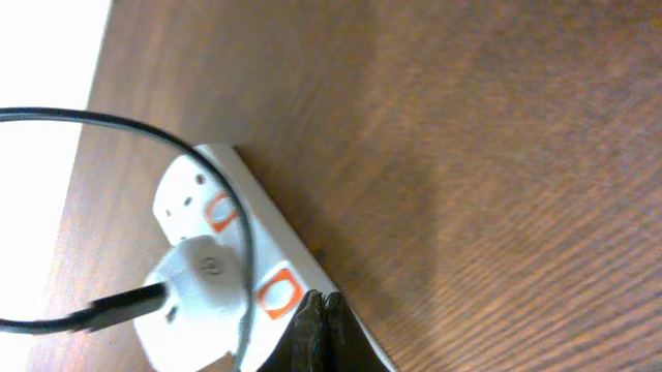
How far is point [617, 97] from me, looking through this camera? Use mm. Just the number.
101
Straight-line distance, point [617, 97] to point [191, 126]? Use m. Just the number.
0.226
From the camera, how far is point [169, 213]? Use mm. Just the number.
209
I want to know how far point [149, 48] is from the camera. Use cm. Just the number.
26.2
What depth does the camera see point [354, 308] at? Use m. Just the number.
0.162
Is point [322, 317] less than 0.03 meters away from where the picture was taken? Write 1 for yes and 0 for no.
0
